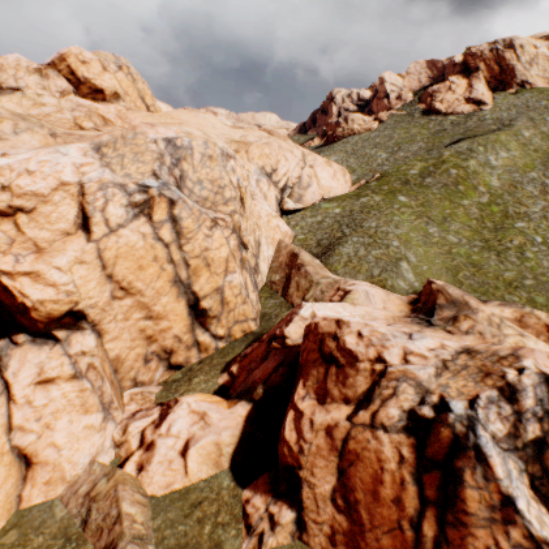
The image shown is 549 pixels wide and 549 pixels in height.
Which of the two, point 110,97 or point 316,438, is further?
point 110,97

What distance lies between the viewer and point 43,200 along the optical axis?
70.9ft

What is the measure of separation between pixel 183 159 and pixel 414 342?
733 inches

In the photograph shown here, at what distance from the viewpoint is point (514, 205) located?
145 ft

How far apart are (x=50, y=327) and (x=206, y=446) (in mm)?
10034

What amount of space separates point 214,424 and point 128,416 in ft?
15.5

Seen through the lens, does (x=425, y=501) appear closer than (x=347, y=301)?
Yes

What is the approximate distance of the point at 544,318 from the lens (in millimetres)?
25547

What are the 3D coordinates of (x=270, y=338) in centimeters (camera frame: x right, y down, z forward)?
(-21, 357, 2510)

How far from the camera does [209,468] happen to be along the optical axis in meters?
20.3

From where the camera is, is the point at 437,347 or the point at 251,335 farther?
the point at 251,335

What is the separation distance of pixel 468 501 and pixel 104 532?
1358 centimetres

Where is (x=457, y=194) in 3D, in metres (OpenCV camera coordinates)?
(20.37, -9.07, 45.50)

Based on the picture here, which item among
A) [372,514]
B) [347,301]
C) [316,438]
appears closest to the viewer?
[372,514]

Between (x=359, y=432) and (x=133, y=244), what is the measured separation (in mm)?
15444

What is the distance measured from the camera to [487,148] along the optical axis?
5307 cm

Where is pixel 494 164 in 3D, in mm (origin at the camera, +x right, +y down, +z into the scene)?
(27539, -13873, 50459)

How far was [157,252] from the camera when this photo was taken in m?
24.9

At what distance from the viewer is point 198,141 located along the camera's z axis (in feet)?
92.9

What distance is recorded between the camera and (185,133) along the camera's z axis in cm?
2921

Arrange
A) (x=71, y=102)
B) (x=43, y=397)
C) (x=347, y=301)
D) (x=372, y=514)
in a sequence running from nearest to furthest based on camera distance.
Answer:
(x=372, y=514) < (x=43, y=397) < (x=347, y=301) < (x=71, y=102)

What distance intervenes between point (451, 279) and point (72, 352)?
27.8 meters

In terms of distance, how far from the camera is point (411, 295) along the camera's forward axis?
3163 centimetres
